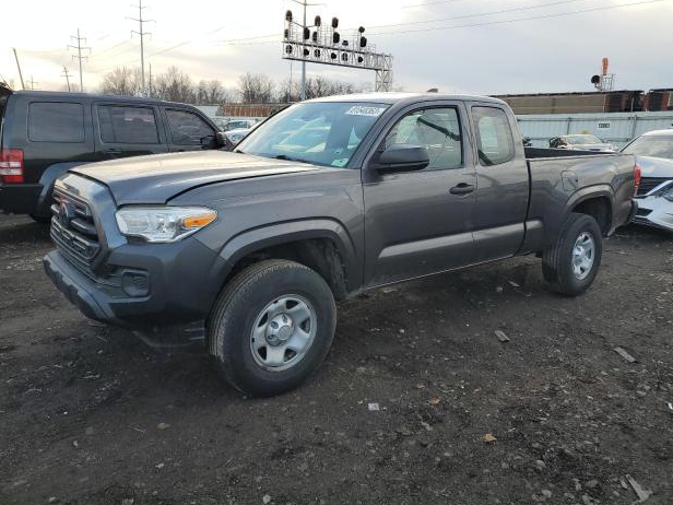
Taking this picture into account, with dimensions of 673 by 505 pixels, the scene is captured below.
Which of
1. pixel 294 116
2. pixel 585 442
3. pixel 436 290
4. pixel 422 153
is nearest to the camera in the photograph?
pixel 585 442

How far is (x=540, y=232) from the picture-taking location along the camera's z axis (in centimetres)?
516

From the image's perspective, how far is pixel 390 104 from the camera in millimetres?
4136

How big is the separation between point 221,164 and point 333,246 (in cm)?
94

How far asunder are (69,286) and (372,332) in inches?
92.3

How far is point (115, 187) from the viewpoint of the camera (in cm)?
318

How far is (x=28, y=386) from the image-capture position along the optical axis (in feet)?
11.8

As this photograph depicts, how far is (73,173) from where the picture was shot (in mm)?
3850

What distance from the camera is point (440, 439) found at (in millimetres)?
3117

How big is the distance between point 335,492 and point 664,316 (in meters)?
4.14

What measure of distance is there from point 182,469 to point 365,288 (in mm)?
1749

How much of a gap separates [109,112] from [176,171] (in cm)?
492

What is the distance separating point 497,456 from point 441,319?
6.74ft

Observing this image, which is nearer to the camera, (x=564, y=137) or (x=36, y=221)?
(x=36, y=221)

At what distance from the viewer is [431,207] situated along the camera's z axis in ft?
13.6

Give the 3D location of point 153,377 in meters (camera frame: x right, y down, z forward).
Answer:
(-1.25, 0.85, 3.75)

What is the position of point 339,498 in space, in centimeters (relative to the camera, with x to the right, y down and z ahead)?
(1, 118, 262)

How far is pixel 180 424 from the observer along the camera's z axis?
3.21m

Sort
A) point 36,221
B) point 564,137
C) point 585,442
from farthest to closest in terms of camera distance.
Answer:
point 564,137 → point 36,221 → point 585,442

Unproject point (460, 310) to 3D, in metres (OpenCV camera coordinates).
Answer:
(1.18, 0.56, 5.21)

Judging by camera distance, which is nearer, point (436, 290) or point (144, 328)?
point (144, 328)

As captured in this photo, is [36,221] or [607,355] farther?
[36,221]

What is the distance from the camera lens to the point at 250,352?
129 inches
